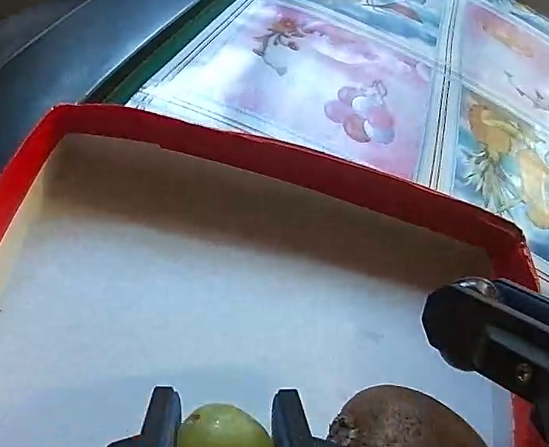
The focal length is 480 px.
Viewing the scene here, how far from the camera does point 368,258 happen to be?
18.4cm

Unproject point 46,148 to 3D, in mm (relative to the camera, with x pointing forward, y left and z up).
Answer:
(162, 83, 30)

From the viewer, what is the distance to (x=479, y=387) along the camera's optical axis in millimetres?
162

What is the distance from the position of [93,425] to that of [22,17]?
828 millimetres

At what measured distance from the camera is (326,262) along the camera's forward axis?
17.9 cm

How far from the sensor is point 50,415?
121mm

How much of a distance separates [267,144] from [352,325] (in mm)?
71

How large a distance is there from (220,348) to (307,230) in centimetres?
5.8

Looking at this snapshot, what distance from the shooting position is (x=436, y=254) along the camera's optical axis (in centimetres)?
18.9

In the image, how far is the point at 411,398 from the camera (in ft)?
0.381

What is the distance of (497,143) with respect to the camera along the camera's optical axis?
268 millimetres

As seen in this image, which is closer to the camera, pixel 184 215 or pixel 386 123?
pixel 184 215

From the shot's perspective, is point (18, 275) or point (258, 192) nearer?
point (18, 275)

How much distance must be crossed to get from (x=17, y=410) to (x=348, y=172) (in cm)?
13.9

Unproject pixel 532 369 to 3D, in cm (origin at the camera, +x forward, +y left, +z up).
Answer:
(9.3, -5.9, -3.1)

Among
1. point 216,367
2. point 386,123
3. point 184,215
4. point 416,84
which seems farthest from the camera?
point 416,84

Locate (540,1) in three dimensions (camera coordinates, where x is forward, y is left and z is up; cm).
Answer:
(96.1, -66.4, 56.3)

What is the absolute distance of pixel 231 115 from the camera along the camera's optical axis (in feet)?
0.732

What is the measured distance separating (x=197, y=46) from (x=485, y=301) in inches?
8.20

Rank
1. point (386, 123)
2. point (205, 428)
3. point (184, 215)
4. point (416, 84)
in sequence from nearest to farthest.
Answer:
point (205, 428) → point (184, 215) → point (386, 123) → point (416, 84)

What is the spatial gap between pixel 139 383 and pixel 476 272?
0.461 feet

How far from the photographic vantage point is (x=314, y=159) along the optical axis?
0.175 metres

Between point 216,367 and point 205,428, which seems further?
point 216,367
